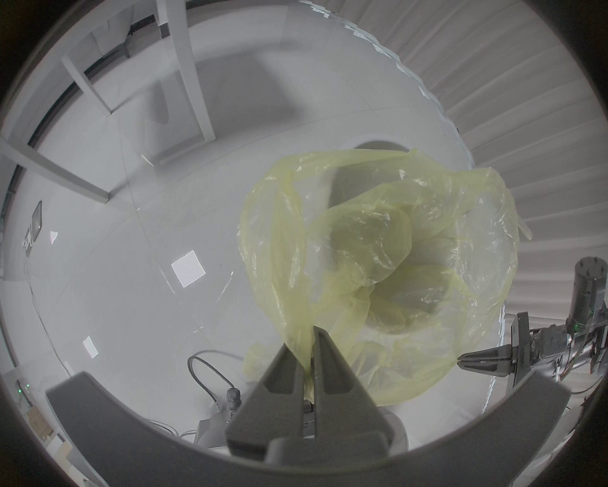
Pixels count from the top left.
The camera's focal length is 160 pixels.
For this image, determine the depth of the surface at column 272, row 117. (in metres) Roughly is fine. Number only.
0.38
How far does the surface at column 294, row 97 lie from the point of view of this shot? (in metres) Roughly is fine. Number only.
0.40
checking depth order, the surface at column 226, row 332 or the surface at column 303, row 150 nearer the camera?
surface at column 226, row 332
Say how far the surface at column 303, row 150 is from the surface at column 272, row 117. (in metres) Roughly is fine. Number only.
0.13
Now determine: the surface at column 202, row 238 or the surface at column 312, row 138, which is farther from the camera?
surface at column 312, row 138
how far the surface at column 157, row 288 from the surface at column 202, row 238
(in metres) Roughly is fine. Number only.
0.16
